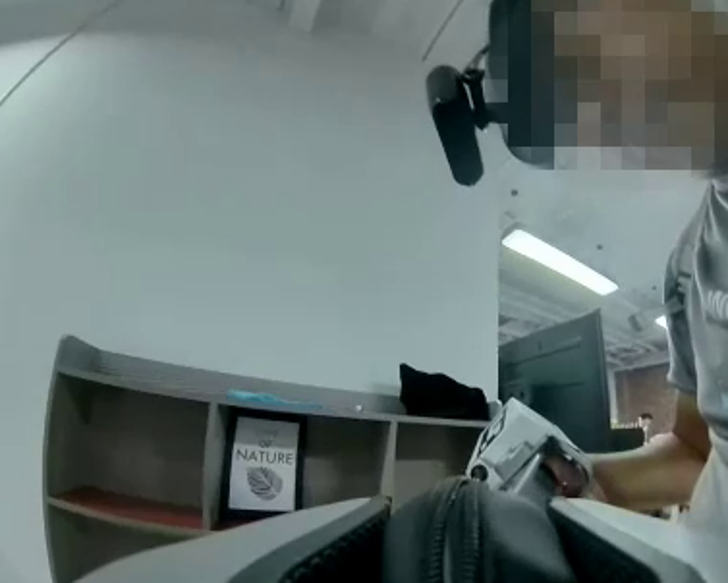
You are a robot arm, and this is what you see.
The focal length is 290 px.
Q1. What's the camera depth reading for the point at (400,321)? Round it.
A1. ~73cm

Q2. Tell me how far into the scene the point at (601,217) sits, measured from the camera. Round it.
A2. ~177cm

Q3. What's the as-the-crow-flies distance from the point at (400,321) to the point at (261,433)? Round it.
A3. ~40cm

